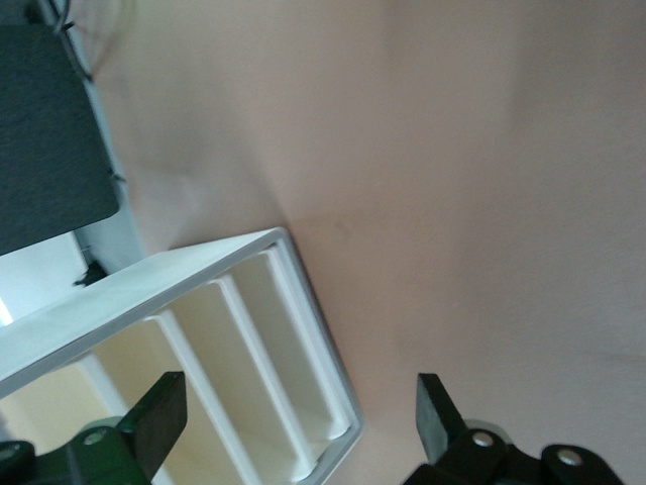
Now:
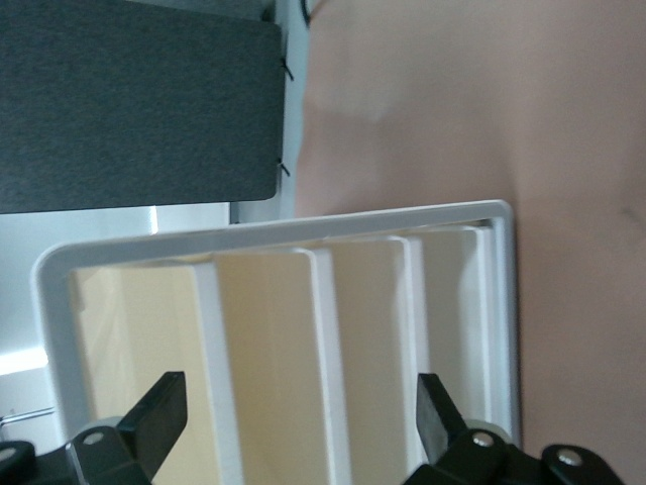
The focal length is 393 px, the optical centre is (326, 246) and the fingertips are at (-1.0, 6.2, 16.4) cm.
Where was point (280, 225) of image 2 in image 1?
[130, 311]
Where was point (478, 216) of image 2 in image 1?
[265, 244]
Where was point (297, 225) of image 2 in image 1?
[141, 307]
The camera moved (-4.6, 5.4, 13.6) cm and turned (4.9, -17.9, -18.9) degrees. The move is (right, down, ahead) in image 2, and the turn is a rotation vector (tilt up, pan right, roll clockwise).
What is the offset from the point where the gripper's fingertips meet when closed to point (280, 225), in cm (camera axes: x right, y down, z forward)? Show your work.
Same point in image 1: (130, 311)
Lens distortion: small
Without the rotation = (130, 311) rotated by (-4.9, 17.9, 18.9) degrees = (249, 295)
Shift in y = 295 - 225 = 70 px
Pixels from centre = 295 - 246 = 49 px
Depth = (focal length × move down - pixels from centre × move ahead) / shift = (393 × 5.4 - 49 × 13.6) / 70 = (2122.2 - 666.4) / 70 = 1455.8 / 70 = 20.8 cm
Right of the camera = (x - centre x) × depth / focal length = (280 - 326) × 20.8 / 393 = -2.4 cm
Down from the camera = (y - centre y) × depth / focal length = (225 - 246) × 20.8 / 393 = -1.1 cm
From the fingertips = (right, down, depth) - fingertips = (-2.4, -1.1, 20.8) - (-1.0, 6.2, 16.4) = (-1.4, -7.3, 4.4) cm
If I closed now, would that point be between the fingertips? no
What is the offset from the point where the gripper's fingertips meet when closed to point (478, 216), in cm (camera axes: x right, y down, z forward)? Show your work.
Same point in image 1: (265, 244)
Lens distortion: small
Without the rotation = (265, 244) rotated by (-4.9, 17.9, 18.9) degrees = (385, 278)
Shift in x = 385 - 478 = -93 px
Pixels from centre = 385 - 326 = 59 px
Depth = (focal length × move right - pixels from centre × move ahead) / shift = (393 × (-4.6) - 59 × 13.6) / (-93) = (-1807.8 - 802.4) / (-93) = -2610.2 / (-93) = 28.1 cm
Right of the camera = (x - centre x) × depth / focal length = (478 - 326) × 28.1 / 393 = 10.9 cm
Down from the camera = (y - centre y) × depth / focal length = (216 - 246) × 28.1 / 393 = -2.1 cm
From the fingertips = (right, down, depth) - fingertips = (10.9, -2.1, 28.1) - (-1.0, 6.2, 16.4) = (11.9, -8.3, 11.7) cm
If I closed now, would that point be between the fingertips? no
